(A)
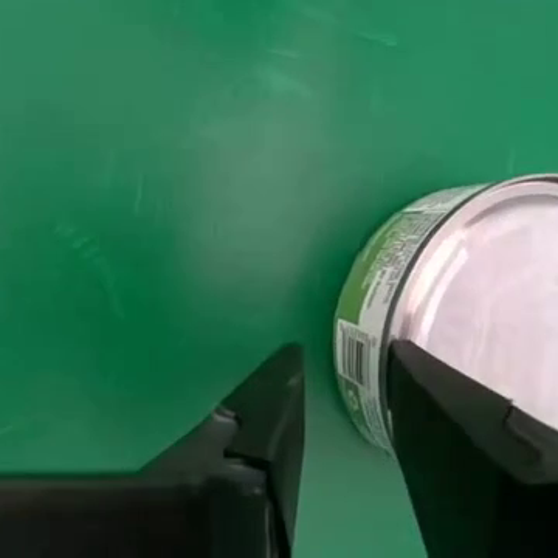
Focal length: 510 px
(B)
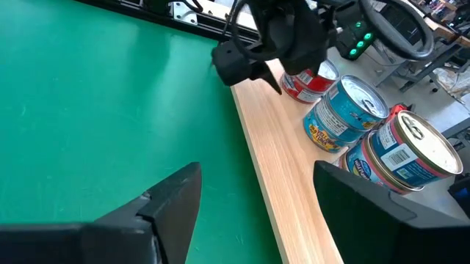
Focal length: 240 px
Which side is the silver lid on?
right
